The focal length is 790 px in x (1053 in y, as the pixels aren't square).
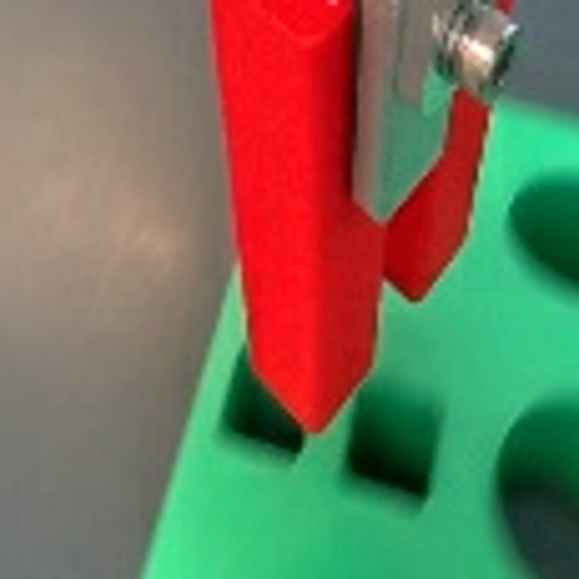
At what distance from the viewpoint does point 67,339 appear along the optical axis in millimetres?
311

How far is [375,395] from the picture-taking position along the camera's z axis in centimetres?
25.2

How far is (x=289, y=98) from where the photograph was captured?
4.86 inches

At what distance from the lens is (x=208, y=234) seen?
33.0 centimetres

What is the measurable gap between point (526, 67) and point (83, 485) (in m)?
0.241

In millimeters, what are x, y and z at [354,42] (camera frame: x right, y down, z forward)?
(10, -28, 119)

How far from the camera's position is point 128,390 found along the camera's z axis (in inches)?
11.88

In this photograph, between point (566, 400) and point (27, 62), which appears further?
point (27, 62)

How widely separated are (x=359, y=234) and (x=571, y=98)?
241 mm

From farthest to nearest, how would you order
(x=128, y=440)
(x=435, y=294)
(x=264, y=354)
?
(x=128, y=440) > (x=435, y=294) > (x=264, y=354)

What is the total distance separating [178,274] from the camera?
1.059 ft

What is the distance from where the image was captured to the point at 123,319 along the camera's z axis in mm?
314

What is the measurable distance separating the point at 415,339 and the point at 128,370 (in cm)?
11.6

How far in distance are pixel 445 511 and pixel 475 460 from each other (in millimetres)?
16

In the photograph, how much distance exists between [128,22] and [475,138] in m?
0.243

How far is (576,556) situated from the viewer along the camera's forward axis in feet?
0.893

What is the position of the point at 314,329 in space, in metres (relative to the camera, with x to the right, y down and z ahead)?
(0.005, 0.006, 0.165)

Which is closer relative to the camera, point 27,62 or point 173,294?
point 173,294

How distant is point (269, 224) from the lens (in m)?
0.149

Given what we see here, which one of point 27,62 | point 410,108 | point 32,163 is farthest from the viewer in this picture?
point 27,62

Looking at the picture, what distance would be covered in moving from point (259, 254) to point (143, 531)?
0.480ft

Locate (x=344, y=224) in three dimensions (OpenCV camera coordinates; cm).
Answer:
(1.0, -0.9, 14.8)

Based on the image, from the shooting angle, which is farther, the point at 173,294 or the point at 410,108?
the point at 173,294
